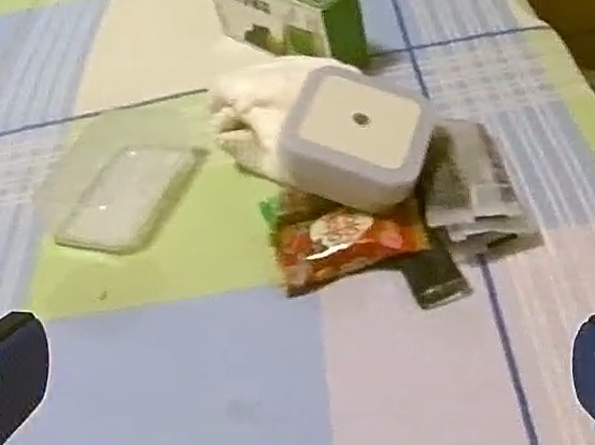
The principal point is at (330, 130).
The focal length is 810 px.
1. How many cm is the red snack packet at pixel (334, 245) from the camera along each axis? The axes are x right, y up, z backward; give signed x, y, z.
(1.0, -5.4, -36.2)
